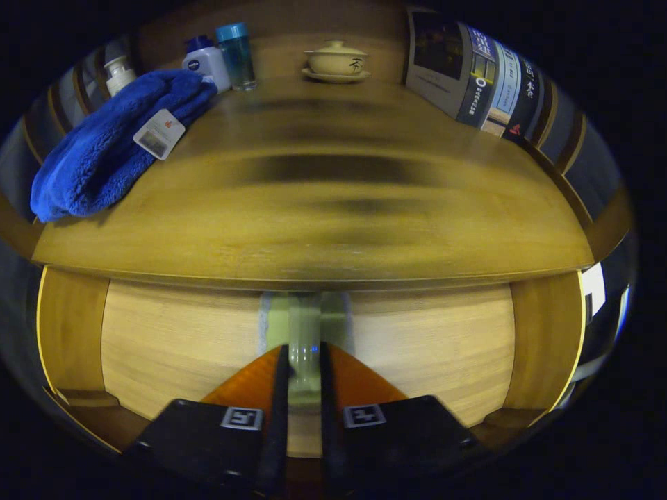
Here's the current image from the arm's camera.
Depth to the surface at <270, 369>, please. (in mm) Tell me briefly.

Looks like 99 mm.

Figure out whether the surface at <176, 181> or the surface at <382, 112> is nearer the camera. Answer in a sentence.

That's the surface at <176, 181>.

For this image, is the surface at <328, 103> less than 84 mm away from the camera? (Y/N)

N.

